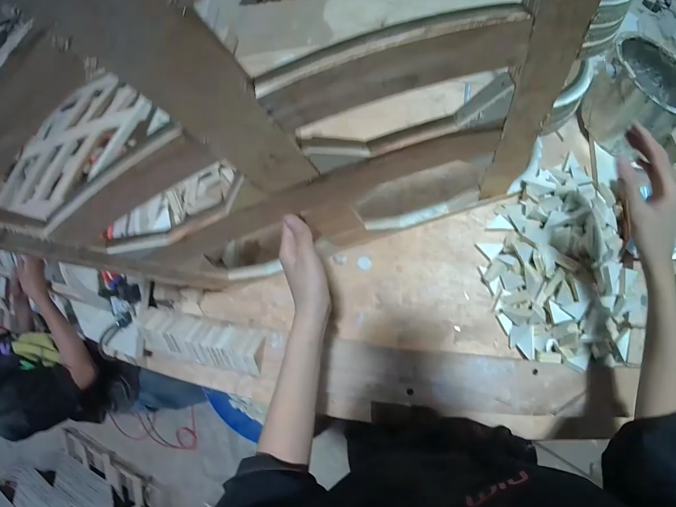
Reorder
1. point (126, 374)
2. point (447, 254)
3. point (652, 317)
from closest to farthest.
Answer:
point (652, 317), point (447, 254), point (126, 374)

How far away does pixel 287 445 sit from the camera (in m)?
0.323

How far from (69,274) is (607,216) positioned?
0.901 metres

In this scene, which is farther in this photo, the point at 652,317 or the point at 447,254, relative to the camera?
the point at 447,254

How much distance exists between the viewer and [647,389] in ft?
0.785

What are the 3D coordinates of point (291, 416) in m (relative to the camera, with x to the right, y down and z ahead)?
(-0.050, 0.168, 0.337)

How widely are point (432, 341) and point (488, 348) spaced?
0.300ft

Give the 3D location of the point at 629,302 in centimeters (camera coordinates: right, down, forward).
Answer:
(42.3, 5.8, 38.3)

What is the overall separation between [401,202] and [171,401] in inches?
34.90

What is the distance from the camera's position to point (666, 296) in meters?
0.219

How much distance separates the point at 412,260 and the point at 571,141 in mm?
374

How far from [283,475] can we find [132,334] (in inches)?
18.67

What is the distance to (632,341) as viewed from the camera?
0.376 meters

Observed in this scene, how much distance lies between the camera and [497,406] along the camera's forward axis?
44.0 centimetres

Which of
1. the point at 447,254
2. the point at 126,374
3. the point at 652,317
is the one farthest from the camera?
the point at 126,374

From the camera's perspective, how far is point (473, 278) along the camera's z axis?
0.526m

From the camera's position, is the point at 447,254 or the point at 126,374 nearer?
the point at 447,254

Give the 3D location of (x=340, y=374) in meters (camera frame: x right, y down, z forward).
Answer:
(0.003, 0.179, 0.507)

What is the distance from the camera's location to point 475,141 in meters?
0.325

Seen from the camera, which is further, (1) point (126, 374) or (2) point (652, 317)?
(1) point (126, 374)

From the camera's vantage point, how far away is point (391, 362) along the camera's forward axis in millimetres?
493

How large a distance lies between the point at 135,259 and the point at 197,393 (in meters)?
0.823

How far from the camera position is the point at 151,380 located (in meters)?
0.827
